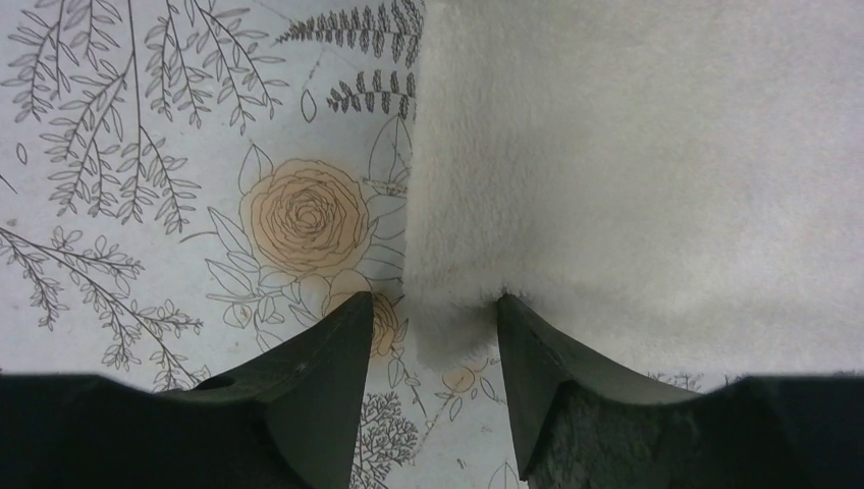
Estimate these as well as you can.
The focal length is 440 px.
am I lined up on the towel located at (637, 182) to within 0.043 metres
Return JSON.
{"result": false}
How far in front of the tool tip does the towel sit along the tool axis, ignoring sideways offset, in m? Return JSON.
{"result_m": 0.028}
